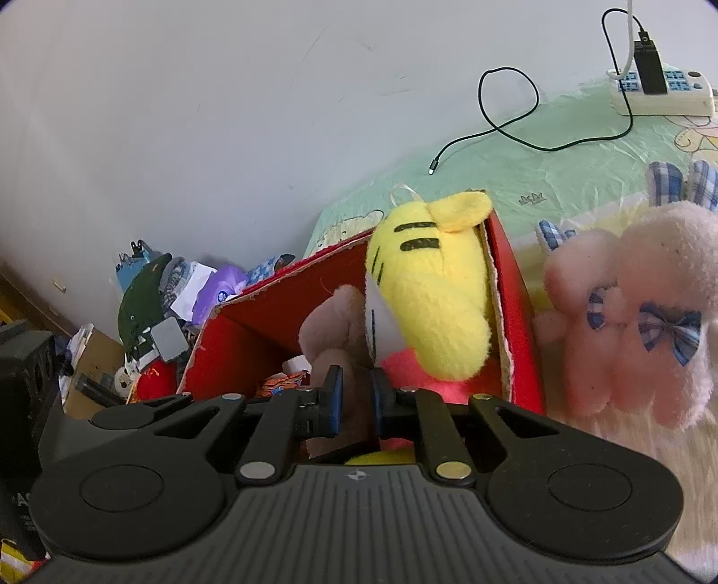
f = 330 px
Q: Depth estimate for the surface at x=355, y=99, please.
1) 32.2 cm 2) 79.4 cm 3) 50.6 cm 4) 20.5 cm
A: 3)
Q: Depth estimate for the surface at x=243, y=38, please.
1) 42.7 cm 2) 25.4 cm
A: 1)
Q: Depth estimate for the surface at x=416, y=505, please.
1) 6.9 cm 2) 3.2 cm 3) 4.7 cm
A: 3)
Q: Depth estimate for the surface at x=641, y=325, please.
1) 12.8 cm 2) 9.0 cm
A: 1)
Q: Depth estimate for the surface at x=172, y=115, please.
1) 204.0 cm 2) 55.0 cm 3) 106.0 cm
A: 2)
Q: Depth estimate for the surface at x=370, y=188, please.
1) 38.2 cm 2) 60.1 cm
A: 2)
